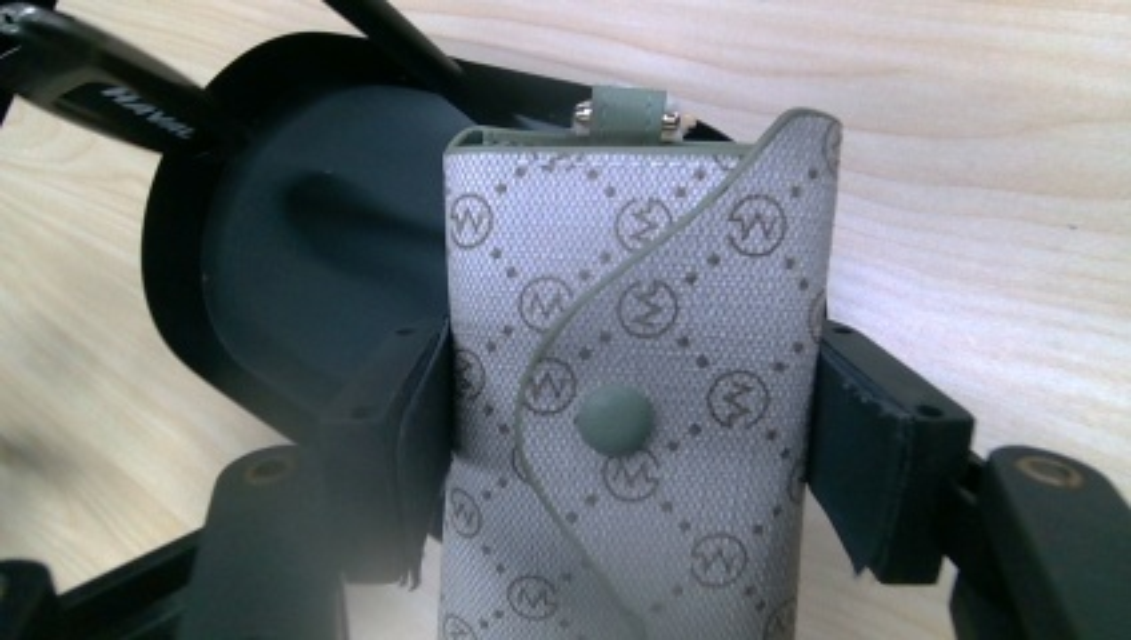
<question>In the real world, how wide is the grey snap button in centimetres? Number only.</question>
<answer>1</answer>
<question>Which of the black rod or the grey snap button is the shorter distance from the camera?</question>
<answer>grey snap button</answer>
<question>Please report the distance between the lens and the grey pouch. Report lengths in centimetres. Number only.</question>
<answer>8</answer>
<question>how far between the grey pouch at pixel (636, 388) and the black rod at pixel (108, 89)
Report lengths in centimetres. Number only.</question>
<answer>23</answer>
